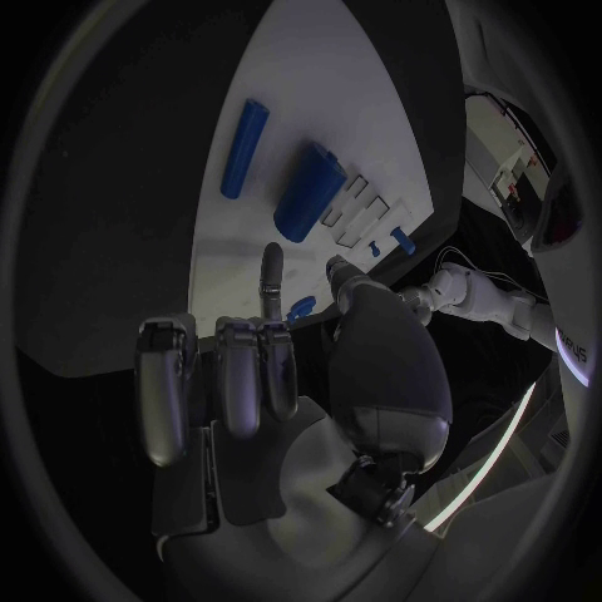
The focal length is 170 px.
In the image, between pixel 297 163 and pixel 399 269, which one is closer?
pixel 297 163

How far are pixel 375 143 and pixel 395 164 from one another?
0.151 feet

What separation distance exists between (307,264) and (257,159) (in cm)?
13.3

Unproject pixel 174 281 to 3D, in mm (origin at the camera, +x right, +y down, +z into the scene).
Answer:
(-138, -18, 161)

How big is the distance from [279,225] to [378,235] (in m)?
0.19

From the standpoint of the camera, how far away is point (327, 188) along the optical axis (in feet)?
0.33

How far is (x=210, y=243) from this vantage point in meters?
0.14

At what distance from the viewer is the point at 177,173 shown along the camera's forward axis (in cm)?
8.3

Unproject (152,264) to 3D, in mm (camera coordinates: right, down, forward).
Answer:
(-140, -29, 126)

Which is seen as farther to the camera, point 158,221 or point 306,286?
point 306,286

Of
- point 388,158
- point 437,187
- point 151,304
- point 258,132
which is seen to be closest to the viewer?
point 258,132

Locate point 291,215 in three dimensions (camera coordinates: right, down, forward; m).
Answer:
(-0.004, -0.051, 0.118)

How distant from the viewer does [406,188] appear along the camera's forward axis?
0.596ft

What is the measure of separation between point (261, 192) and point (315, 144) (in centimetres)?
5.1

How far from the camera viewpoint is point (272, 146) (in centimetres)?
9.6

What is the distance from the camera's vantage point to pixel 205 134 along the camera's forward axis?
0.243 feet

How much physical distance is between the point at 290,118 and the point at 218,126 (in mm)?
45

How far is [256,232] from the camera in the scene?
6.12 inches

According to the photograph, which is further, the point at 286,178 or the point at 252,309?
the point at 252,309

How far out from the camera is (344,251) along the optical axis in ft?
0.84

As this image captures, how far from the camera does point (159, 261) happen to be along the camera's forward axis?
0.425ft

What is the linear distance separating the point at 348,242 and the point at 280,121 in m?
0.14

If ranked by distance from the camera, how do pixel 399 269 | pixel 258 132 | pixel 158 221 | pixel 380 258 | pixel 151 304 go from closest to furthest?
pixel 258 132
pixel 158 221
pixel 151 304
pixel 380 258
pixel 399 269
